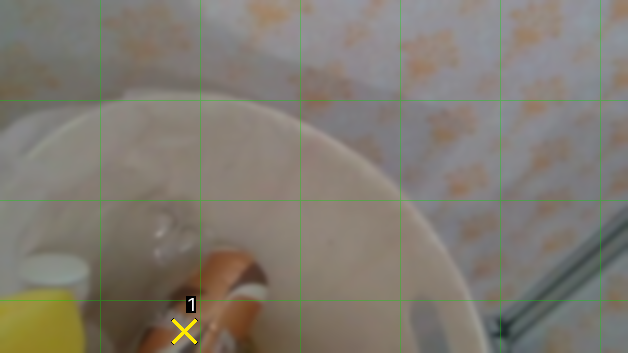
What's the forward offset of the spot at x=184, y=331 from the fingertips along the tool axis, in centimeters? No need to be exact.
I'd say 20 centimeters.

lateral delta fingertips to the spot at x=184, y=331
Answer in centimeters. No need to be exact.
12 centimeters left, approximately.

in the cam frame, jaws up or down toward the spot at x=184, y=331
Nudge it down.

